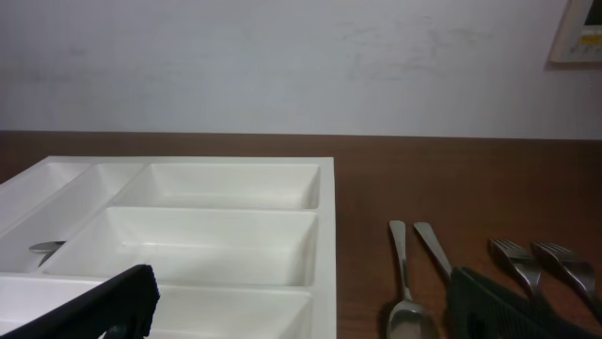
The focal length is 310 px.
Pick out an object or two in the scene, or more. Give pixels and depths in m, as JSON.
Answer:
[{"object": "spoons", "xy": [405, 301], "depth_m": 0.269}]

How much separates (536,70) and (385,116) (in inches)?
10.23

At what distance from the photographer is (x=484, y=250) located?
1.089ft

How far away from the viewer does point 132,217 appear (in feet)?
1.129

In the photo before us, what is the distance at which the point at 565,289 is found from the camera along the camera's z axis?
285mm

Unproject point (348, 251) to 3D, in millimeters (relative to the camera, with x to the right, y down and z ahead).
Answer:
(55, 92, 336)

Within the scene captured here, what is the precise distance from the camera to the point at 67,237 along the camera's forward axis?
374 mm

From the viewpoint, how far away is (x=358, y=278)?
0.305 m

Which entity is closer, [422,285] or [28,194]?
[422,285]

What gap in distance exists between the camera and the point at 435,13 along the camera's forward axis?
19.58 inches

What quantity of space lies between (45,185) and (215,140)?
11.04 inches

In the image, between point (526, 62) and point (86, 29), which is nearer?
point (526, 62)

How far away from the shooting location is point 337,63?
0.555m

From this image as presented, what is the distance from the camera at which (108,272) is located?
1.059 feet

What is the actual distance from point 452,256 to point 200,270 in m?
0.269

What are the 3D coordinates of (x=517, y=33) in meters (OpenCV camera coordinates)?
(0.360, -0.221, 0.496)

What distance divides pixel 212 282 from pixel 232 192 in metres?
0.150

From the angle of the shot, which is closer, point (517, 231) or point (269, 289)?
point (269, 289)
